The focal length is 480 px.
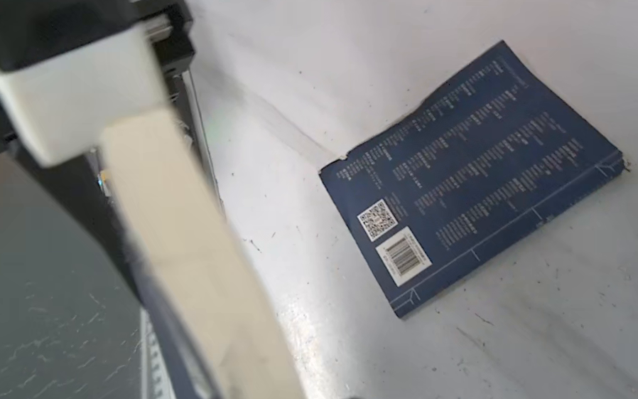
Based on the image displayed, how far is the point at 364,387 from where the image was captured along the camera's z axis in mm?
357

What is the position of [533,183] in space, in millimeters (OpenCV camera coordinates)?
(150, -13, 353)

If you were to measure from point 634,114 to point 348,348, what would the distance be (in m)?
0.258

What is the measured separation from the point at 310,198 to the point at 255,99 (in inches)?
5.54

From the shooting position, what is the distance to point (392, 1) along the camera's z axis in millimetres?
487

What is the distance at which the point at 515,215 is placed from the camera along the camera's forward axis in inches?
13.80

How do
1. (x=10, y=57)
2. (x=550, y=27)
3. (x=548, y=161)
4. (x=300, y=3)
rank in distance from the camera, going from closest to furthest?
(x=10, y=57) < (x=548, y=161) < (x=550, y=27) < (x=300, y=3)

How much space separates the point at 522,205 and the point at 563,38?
0.146 m

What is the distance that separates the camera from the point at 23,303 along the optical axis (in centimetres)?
53.6

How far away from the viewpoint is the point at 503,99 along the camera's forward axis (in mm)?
383

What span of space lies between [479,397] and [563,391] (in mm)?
48

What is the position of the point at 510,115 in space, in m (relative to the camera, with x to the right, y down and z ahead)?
(0.145, -0.062, 0.377)

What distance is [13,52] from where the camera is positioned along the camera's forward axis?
8.6 centimetres

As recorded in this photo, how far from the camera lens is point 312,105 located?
1.563 feet

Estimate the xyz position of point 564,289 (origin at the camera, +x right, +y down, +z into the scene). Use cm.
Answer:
(15.7, 5.2, 33.1)

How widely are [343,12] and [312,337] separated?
1.041 ft

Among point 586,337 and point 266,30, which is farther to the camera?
point 266,30

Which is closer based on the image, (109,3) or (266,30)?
(109,3)

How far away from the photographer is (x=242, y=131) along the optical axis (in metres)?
0.502

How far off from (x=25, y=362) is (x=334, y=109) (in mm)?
410

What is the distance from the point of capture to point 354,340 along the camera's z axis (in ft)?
1.222

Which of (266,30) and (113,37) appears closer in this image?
(113,37)

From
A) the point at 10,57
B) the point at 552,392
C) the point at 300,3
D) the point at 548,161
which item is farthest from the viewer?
the point at 300,3
